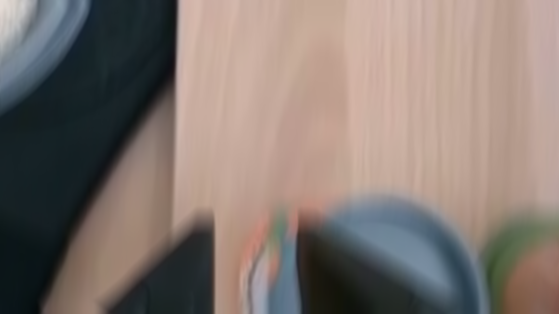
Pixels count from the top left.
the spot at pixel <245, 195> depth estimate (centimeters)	20
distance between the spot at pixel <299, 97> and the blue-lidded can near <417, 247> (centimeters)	8
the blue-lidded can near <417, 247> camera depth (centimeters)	15
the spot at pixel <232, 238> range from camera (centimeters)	20
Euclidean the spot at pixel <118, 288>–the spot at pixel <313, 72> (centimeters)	13
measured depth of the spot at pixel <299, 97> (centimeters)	21
